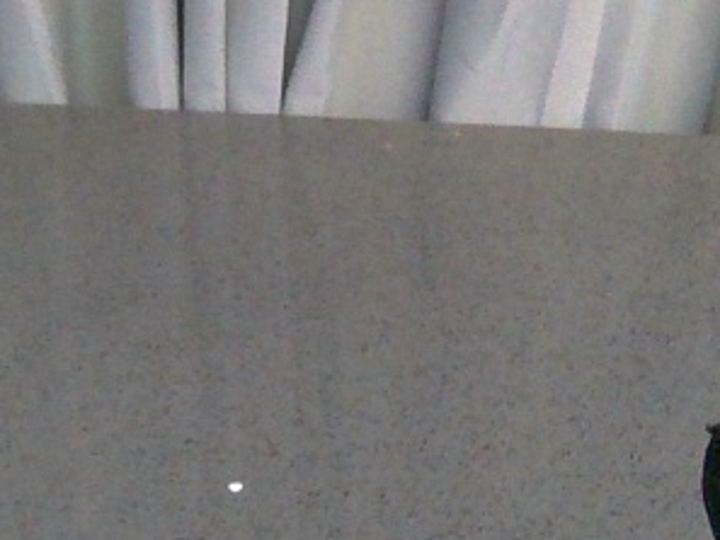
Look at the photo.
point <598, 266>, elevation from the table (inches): 0.0
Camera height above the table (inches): 11.9
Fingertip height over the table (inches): 9.0
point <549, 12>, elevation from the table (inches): 3.5
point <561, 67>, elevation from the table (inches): 2.0
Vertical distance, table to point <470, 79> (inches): 1.5
